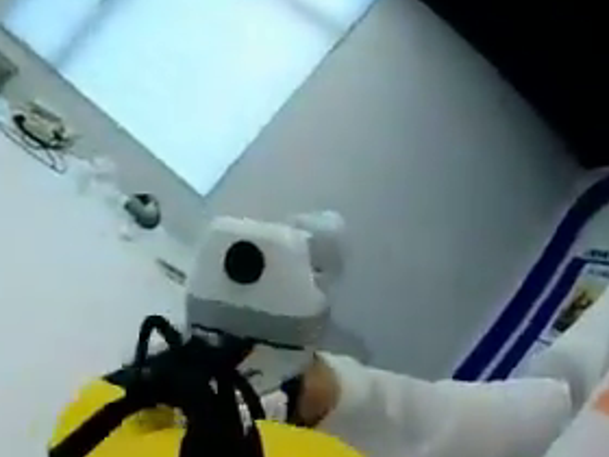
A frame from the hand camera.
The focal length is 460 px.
**As seen in the photo, which lies farther from the camera: point (x=401, y=351) or point (x=142, y=212)?**
That would be point (x=401, y=351).

**Point (x=5, y=9) closer than 1.4 m to the lens?**
Nope

**what's the real distance point (x=155, y=129) to point (x=290, y=44)**
My estimate is 0.85 m.

**How far off is point (x=155, y=129) from whoever took this picture?**
Point (x=155, y=129) sits about 2.26 m away.

**What's the camera depth reading for point (x=290, y=44)?**
It's 2.34 m away.

**4 m: is point (x=214, y=205) farther than that from the camera?**
Nope

**what depth is point (x=409, y=218) at**
Roughly 2.43 m from the viewpoint.

